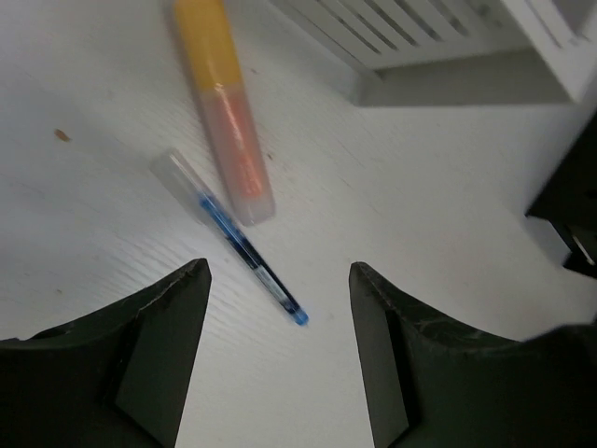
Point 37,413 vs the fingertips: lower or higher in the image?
Lower.
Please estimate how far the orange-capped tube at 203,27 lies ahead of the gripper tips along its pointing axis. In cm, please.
9.6
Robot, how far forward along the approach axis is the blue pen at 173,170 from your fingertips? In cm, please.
6.7
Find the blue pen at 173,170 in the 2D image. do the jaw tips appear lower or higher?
Lower.
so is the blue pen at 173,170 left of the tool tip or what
Yes.
